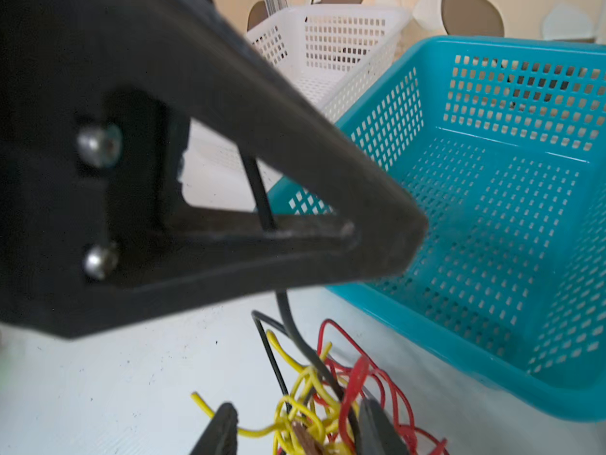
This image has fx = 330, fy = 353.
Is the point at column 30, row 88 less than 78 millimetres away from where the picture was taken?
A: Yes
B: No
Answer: A
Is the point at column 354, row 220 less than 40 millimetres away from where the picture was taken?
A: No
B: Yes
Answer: A
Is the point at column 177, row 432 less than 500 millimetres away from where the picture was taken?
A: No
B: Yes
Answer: B
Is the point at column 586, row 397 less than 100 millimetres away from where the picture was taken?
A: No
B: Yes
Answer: A
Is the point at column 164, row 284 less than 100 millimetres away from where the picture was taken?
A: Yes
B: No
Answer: A
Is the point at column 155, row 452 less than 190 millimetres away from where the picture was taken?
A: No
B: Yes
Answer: A
